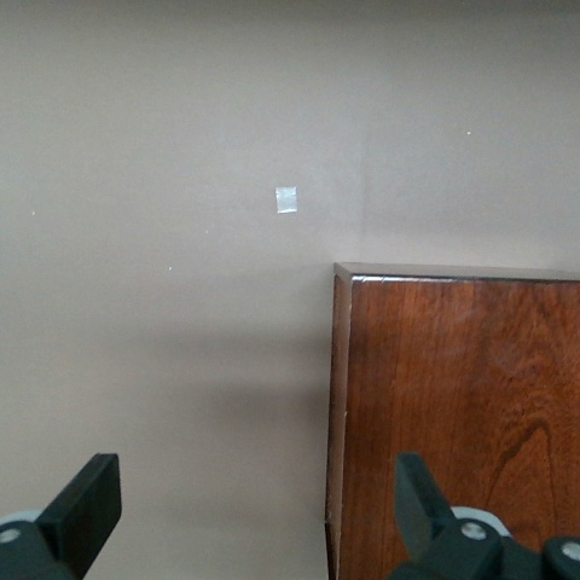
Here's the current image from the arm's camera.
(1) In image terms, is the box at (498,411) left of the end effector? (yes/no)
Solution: No.
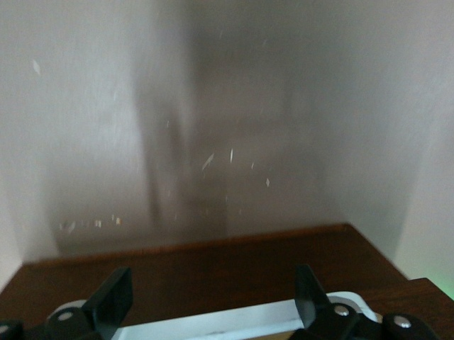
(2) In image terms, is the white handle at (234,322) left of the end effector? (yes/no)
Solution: No.
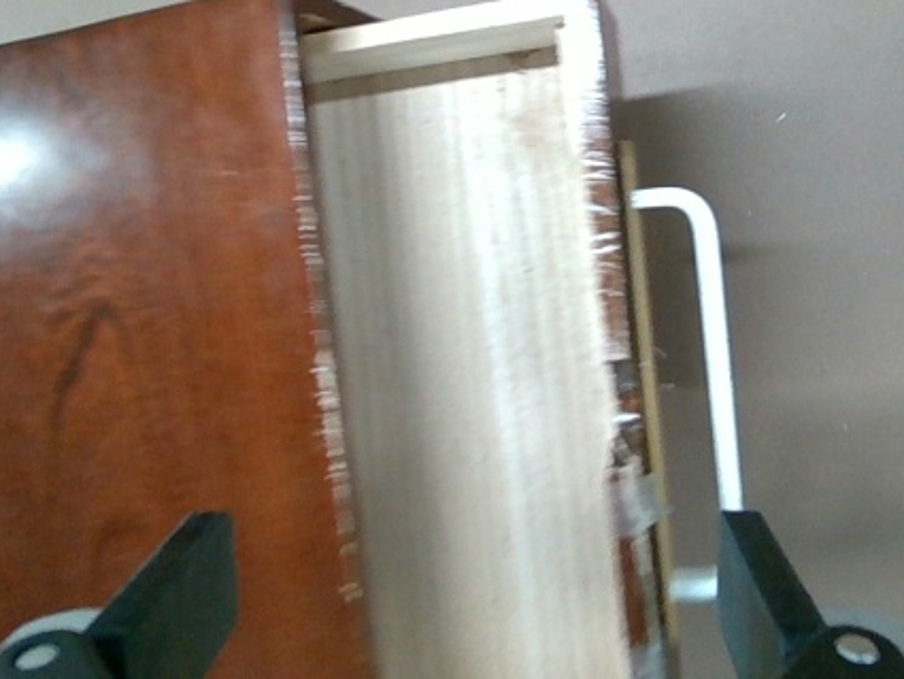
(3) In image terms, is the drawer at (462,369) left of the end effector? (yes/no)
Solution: Yes.
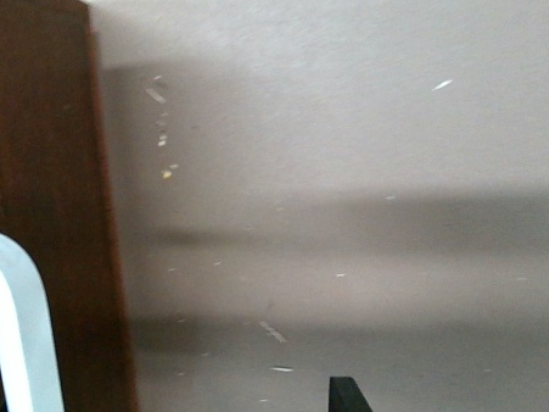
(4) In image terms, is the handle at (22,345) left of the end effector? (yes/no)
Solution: Yes.
